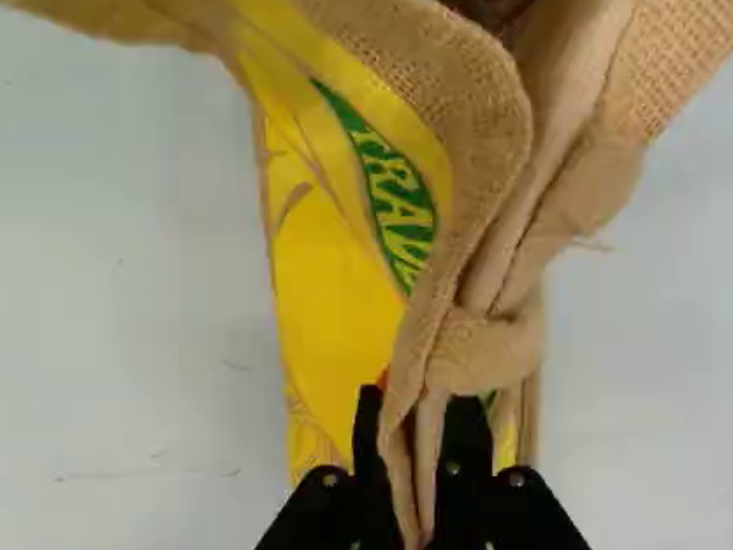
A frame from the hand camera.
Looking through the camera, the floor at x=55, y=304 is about 0.409 metres away.
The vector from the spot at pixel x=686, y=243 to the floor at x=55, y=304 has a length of 0.580 metres.
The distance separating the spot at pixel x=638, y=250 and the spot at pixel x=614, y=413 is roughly 0.164 metres.
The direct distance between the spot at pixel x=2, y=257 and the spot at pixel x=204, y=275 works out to 0.177 metres.
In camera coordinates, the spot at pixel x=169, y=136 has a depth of 0.384 metres.
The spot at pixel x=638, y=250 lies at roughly 0.365 metres from the camera.
